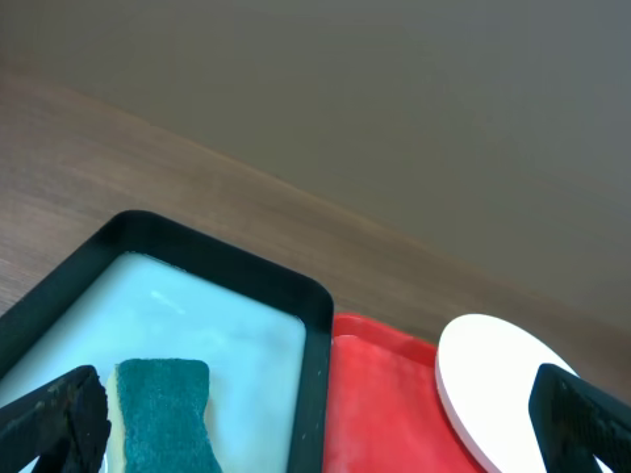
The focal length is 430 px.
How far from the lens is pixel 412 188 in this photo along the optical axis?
611 millimetres

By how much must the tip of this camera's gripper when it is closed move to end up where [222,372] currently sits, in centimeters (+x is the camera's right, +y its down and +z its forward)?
(-6.5, 6.1, 20.3)

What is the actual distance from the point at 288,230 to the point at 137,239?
193mm

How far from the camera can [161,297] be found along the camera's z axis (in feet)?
1.085

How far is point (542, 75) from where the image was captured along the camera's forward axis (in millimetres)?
523

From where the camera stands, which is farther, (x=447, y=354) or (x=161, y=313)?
(x=447, y=354)

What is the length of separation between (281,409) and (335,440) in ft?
0.140

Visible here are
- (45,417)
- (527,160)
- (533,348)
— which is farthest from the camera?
(527,160)

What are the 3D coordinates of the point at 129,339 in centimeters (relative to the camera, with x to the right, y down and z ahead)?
(-12.5, 7.0, 28.8)

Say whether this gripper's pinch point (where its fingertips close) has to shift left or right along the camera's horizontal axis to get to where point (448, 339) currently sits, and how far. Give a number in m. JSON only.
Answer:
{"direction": "right", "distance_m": 0.121}

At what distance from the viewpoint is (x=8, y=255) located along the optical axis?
12.11 inches

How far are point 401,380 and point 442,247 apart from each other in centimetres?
32.7

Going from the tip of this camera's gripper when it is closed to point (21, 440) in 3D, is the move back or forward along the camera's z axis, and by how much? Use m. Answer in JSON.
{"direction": "back", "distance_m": 0.025}

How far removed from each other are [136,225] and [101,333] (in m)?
0.097

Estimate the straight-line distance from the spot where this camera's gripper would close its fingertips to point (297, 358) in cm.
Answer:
24.9

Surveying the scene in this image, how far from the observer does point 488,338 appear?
1.383 feet

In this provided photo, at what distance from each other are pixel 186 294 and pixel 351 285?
7.41 inches

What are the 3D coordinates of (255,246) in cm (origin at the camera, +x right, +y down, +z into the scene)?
(-6.3, 1.1, 45.3)

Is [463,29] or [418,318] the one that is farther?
[463,29]

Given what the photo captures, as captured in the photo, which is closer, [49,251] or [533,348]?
[49,251]

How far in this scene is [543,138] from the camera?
559 millimetres

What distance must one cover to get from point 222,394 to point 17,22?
1.880 ft

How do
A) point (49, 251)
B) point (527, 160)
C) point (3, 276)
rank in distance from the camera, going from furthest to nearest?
point (527, 160), point (49, 251), point (3, 276)

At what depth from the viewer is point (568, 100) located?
0.534 meters

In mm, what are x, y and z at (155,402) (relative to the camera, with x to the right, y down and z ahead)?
(-86, 89, 228)

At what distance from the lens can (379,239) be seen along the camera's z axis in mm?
590

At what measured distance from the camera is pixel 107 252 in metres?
0.326
